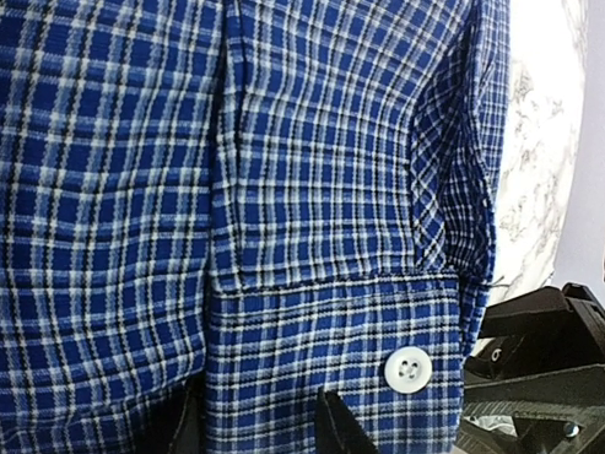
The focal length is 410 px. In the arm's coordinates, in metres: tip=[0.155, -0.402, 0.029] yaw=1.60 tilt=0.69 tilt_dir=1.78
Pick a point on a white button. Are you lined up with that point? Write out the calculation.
White button: at (408, 369)
Going straight down, the gripper lands at: (256, 412)
Offset right in the image ≈ 0.033 m
Offset up in the image ≈ 0.007 m
Image right, in the arm's axes = (cos(yaw), sin(yaw)) = (cos(1.60), sin(1.60)) = (-0.029, 1.000)
Image up, in the arm's axes = (-sin(yaw), cos(yaw)) = (-1.000, -0.029)
Move = offset right · image right + offset up · image up = 0.033 · (-0.029, 1.000) + 0.007 · (-1.000, -0.029) = (-0.008, 0.033) m
Target = tip + move = (0.155, -0.402) + (-0.008, 0.033) = (0.147, -0.369) m
Length of the move = √((-0.008)² + 0.033²) = 0.034 m
Lined up (within 0.02 m)? 0.034 ≥ 0.02, so no
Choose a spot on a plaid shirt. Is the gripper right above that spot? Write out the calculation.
Plaid shirt: at (176, 136)
Going straight down, the gripper lands at: (256, 412)
Offset right in the image ≈ -0.008 m
Offset up in the image ≈ 0.066 m
Image right, in the arm's axes = (cos(yaw), sin(yaw)) = (cos(1.60), sin(1.60)) = (-0.029, 1.000)
Image up, in the arm's axes = (-sin(yaw), cos(yaw)) = (-1.000, -0.029)
Move = offset right · image right + offset up · image up = -0.008 · (-0.029, 1.000) + 0.066 · (-1.000, -0.029) = (-0.066, -0.010) m
Target = tip + move = (0.155, -0.402) + (-0.066, -0.010) = (0.089, -0.412) m
Length of the move = √((-0.066)² + (-0.010)²) = 0.067 m
Lined up (within 0.02 m)? 0.067 ≥ 0.02, so no
